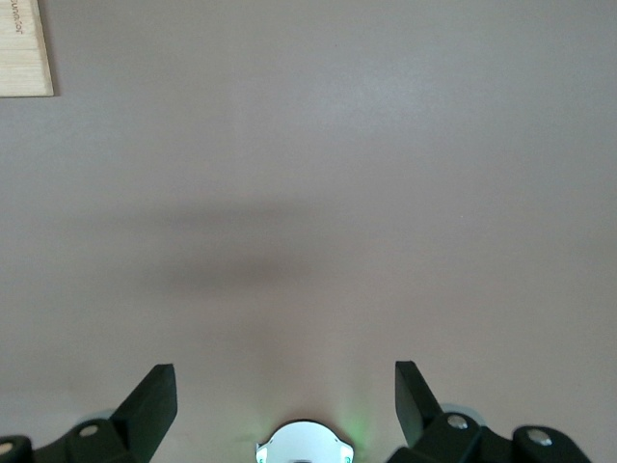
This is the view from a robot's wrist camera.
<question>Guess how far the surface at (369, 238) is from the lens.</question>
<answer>Depth: 0.630 metres.</answer>
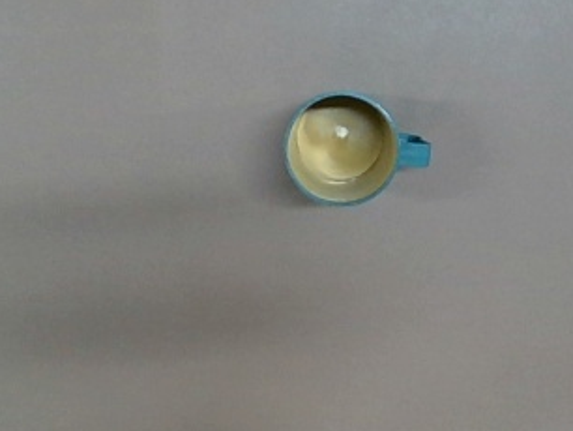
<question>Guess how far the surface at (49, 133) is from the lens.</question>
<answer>Depth: 0.624 metres.</answer>
